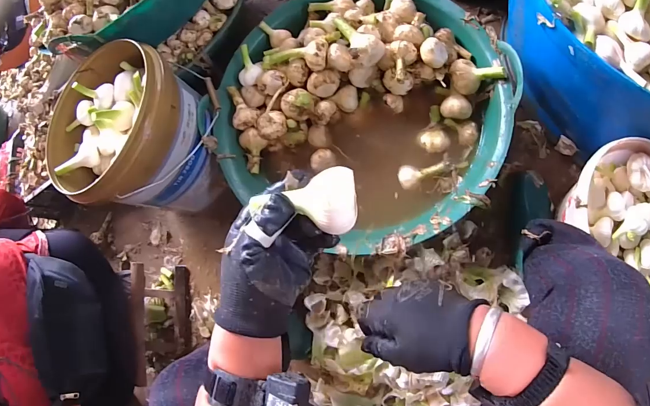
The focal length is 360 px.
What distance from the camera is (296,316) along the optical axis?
2.249 ft

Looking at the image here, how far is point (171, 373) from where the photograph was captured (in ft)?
1.124

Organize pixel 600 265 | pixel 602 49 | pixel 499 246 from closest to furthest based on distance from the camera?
pixel 600 265, pixel 602 49, pixel 499 246

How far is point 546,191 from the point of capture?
0.609 meters

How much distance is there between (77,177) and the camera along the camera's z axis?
0.585 meters

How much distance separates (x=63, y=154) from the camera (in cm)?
57.6

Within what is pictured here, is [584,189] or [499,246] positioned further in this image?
[499,246]

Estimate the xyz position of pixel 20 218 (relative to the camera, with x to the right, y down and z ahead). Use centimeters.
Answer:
(-75.6, 2.1, 65.3)

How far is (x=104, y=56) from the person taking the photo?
56.1 centimetres

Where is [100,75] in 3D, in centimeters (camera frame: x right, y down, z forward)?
(-44.9, -27.0, 59.2)

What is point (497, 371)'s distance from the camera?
21.9 centimetres

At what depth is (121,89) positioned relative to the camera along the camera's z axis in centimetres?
57.2

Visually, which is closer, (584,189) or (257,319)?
(257,319)

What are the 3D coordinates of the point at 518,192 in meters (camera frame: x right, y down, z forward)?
(0.380, -0.027, 0.630)

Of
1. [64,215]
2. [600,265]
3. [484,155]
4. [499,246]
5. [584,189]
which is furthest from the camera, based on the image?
[64,215]

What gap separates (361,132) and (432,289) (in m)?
0.442

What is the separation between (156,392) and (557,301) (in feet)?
1.405

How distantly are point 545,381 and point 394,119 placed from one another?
533 millimetres

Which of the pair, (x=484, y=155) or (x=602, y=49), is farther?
(x=484, y=155)

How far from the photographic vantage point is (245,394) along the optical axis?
267mm

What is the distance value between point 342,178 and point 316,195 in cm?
2.6

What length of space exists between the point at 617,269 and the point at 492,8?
2.504 feet

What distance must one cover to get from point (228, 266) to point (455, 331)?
0.625ft
